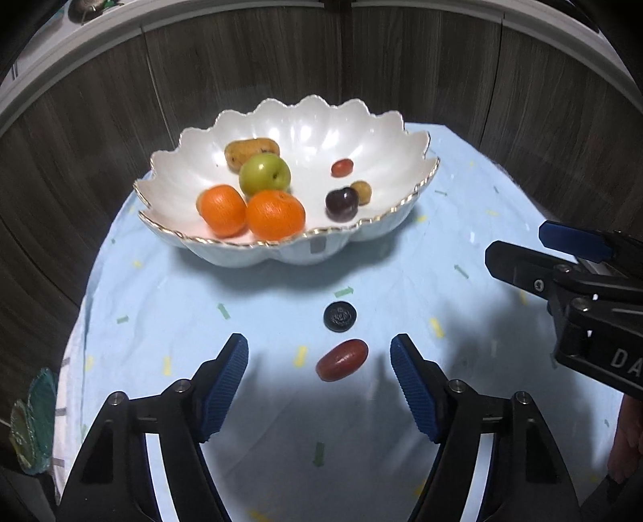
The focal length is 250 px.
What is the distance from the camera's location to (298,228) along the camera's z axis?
7.12 inches

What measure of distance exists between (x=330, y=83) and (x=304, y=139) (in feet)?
1.198

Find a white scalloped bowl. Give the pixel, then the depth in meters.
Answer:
(385,133), 0.245 meters

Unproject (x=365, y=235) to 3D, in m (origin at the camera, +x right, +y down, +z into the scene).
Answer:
(0.029, -0.024, 0.153)

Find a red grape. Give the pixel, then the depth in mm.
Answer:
(342, 364), 134 mm

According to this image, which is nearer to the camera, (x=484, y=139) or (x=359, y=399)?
(x=359, y=399)

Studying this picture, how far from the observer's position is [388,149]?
0.795 feet

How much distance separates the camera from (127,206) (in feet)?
0.824

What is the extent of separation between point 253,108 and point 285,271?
0.431 meters

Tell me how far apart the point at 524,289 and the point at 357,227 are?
0.093 m

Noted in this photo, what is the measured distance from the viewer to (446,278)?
7.05 inches

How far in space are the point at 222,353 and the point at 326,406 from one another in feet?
0.235

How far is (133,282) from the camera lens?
0.185 metres

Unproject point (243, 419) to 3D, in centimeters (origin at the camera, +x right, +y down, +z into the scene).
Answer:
(-4.5, 8.8, 12.4)

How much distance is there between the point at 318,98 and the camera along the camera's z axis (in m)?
0.275

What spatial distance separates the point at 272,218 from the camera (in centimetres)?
16.9

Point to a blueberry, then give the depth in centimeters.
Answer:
[340, 317], 15.7 centimeters

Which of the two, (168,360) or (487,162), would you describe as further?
(487,162)

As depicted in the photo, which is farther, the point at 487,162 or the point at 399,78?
the point at 399,78

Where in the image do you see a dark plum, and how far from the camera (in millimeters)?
[342,203], 198 millimeters

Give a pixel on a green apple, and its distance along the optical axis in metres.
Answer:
(265,175), 0.197 metres

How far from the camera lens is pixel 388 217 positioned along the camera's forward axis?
0.449 ft
